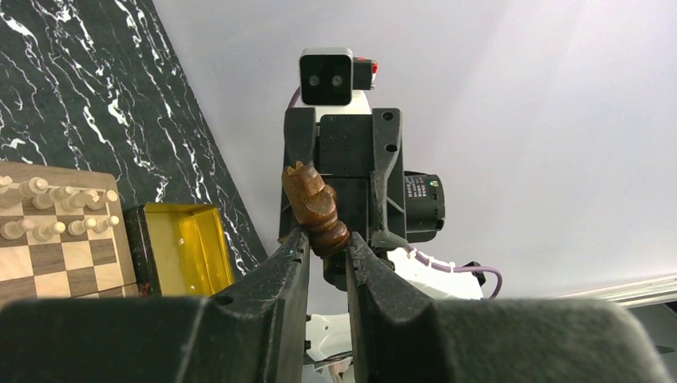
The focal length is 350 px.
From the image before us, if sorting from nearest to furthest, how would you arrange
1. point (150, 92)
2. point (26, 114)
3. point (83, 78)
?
point (26, 114) < point (83, 78) < point (150, 92)

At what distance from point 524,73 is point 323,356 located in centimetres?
63.8

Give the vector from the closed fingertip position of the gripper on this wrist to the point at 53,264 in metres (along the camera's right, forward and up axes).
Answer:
(-0.277, 0.192, -0.052)

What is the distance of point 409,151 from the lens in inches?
29.08

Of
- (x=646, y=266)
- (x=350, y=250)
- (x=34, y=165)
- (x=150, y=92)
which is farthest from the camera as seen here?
(x=646, y=266)

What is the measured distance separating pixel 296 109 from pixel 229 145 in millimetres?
572

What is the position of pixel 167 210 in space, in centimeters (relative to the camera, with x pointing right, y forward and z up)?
(-25.6, 53.3, -2.4)

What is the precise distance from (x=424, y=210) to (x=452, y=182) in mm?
466

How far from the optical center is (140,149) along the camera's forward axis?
1.761ft

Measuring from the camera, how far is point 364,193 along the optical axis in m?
0.245

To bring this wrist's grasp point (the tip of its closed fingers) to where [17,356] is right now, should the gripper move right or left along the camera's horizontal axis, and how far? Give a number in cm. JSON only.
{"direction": "left", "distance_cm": 2.5}

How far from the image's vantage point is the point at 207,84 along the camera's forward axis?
2.448ft

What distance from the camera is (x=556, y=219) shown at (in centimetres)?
74.9

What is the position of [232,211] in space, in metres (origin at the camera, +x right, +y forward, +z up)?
(-0.215, 0.747, -0.037)

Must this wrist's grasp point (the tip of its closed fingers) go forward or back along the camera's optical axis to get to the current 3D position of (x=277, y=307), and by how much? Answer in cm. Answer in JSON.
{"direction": "back", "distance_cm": 8.3}

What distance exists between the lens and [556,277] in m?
0.794

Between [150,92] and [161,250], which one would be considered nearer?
[161,250]

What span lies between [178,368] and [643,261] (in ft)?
3.349

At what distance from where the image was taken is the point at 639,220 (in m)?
0.727

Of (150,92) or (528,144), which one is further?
(528,144)

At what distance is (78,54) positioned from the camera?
47.3 cm

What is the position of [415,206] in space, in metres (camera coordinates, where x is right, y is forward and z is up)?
(0.076, 0.317, -0.011)

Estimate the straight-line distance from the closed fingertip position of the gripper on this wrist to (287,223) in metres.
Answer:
0.093

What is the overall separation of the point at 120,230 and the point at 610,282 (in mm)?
982

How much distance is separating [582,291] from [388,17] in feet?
2.472

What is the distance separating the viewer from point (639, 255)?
753 millimetres
